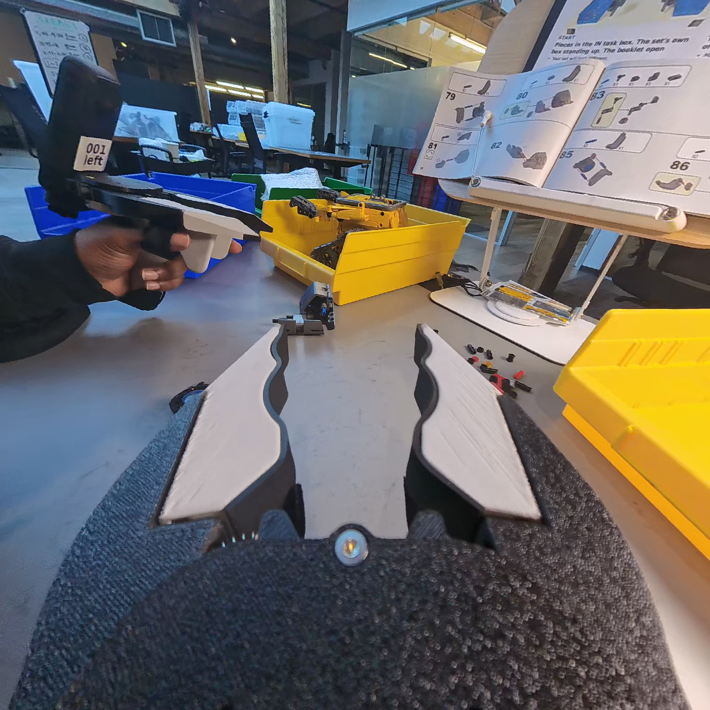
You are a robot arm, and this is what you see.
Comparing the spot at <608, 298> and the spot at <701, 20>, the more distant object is the spot at <608, 298>.
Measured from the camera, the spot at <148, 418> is 23.1 centimeters away.
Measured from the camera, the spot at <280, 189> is 61.4 centimeters away.
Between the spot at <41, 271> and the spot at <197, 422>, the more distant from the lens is the spot at <41, 271>.
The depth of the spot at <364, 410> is 26.1 centimeters.
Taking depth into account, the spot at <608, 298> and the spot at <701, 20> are 295.8 centimeters apart.
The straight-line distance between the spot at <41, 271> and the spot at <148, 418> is 18.9 centimeters.
